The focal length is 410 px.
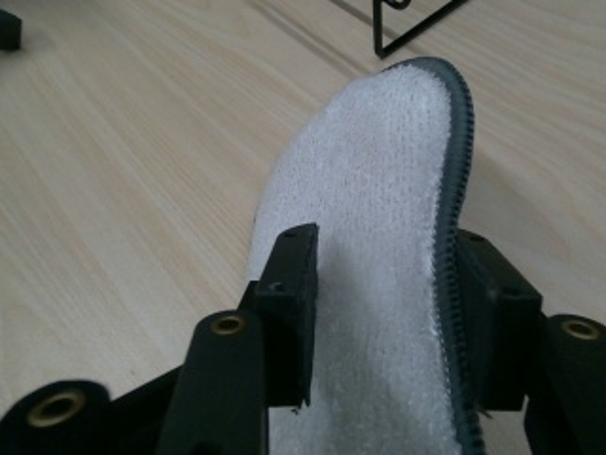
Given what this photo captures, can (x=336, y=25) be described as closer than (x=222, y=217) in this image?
No

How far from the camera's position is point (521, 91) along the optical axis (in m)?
0.184

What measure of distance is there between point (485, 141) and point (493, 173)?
0.056 feet

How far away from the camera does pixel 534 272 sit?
14.4 cm

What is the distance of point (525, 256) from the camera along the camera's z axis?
0.148 meters

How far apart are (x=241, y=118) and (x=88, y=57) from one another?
0.373 ft

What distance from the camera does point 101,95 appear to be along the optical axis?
0.231m

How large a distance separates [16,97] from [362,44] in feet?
0.639

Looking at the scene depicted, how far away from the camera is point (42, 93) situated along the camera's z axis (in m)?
0.241

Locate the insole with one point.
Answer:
(374, 218)

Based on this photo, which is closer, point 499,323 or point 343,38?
point 499,323

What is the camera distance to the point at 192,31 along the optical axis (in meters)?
0.245

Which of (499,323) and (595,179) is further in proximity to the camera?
(595,179)

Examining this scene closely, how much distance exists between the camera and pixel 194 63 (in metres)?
0.231

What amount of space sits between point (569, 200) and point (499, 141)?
38mm

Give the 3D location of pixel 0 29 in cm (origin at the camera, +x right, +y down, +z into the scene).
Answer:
(-16.8, -11.1, 24.4)

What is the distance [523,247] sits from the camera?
5.88 inches

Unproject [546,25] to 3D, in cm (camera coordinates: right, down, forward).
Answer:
(12.5, -10.4, 20.1)
